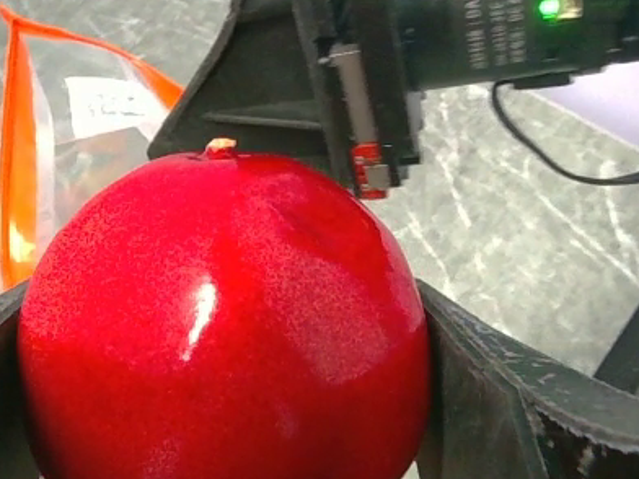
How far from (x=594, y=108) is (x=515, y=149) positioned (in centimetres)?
11.2

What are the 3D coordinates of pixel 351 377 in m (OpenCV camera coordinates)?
(0.005, 0.021, 0.100)

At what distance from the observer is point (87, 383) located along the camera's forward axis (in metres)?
0.096

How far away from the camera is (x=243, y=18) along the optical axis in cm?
18.3

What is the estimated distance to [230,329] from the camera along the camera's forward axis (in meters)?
0.093

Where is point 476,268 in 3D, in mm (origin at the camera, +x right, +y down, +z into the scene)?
(124, 22, 521)

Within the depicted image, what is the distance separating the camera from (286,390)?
0.094 m

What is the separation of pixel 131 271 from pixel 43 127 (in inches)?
5.88

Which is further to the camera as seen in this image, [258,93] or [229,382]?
[258,93]

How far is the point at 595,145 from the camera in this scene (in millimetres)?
619

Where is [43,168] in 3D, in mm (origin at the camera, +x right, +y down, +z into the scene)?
(-99, -25, 220)

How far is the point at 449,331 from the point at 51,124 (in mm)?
171

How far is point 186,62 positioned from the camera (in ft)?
2.111

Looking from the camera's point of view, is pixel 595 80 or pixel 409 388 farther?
pixel 595 80

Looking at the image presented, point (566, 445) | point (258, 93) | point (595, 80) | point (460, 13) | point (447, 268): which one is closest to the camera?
point (566, 445)

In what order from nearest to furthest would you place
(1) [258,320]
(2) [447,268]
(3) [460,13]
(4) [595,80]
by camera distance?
(1) [258,320]
(3) [460,13]
(2) [447,268]
(4) [595,80]

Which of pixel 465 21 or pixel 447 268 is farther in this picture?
pixel 447 268

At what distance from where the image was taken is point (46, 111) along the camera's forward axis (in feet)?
0.731

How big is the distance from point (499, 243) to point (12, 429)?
472 millimetres

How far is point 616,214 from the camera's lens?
1.871 feet

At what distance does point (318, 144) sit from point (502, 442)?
134 mm

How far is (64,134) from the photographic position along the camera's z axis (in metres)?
0.225

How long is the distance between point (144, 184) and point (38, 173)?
0.130 meters
